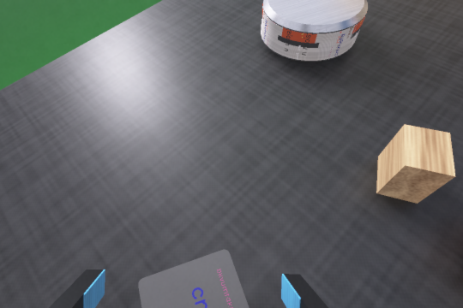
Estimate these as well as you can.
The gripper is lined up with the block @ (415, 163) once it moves 113 millimeters right and 52 millimeters up.
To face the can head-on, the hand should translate 89 millimeters right and 155 millimeters up.
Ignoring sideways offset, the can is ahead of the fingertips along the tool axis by 88 millimeters.
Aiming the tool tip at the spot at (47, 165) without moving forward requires 111 millimeters left and 49 millimeters up.
